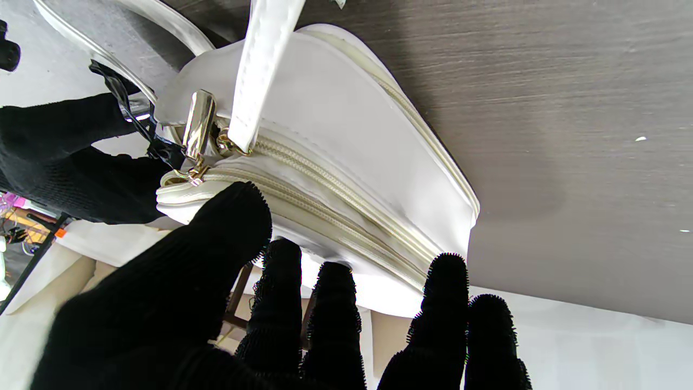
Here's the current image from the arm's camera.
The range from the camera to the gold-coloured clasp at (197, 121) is 12.2 centimetres.
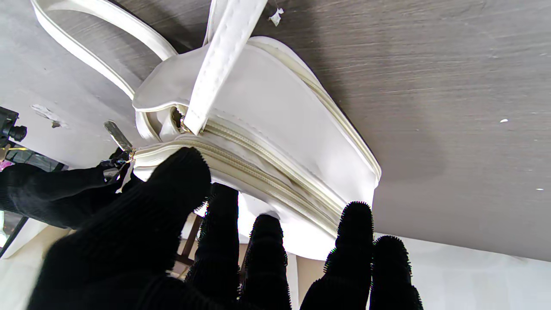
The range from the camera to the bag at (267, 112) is 14.4 centimetres.
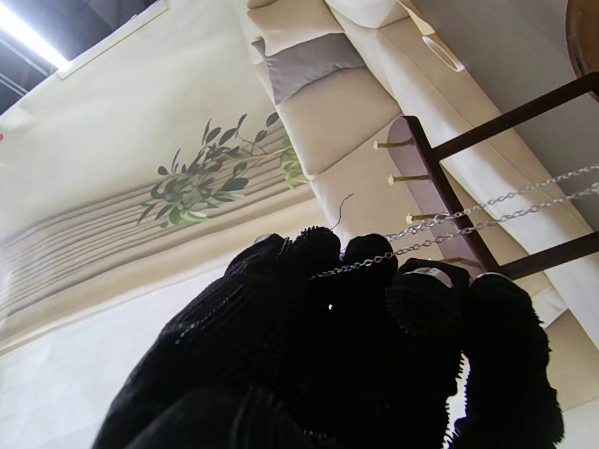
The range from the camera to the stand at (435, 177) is 30.1 centimetres.
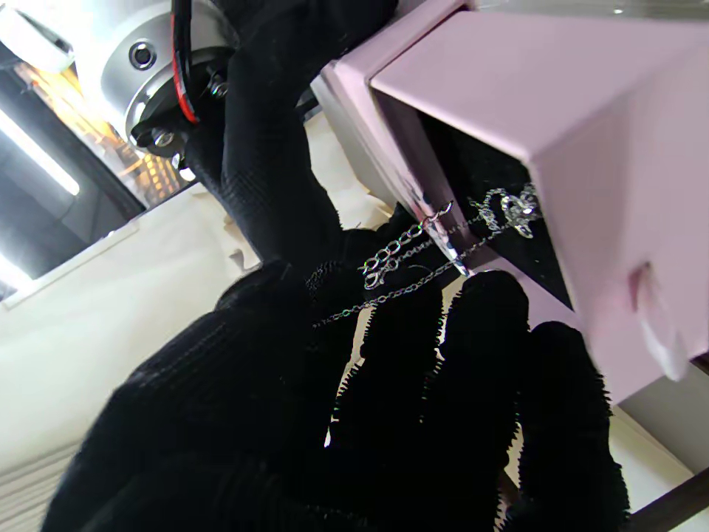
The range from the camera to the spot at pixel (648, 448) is 40.5 centimetres.
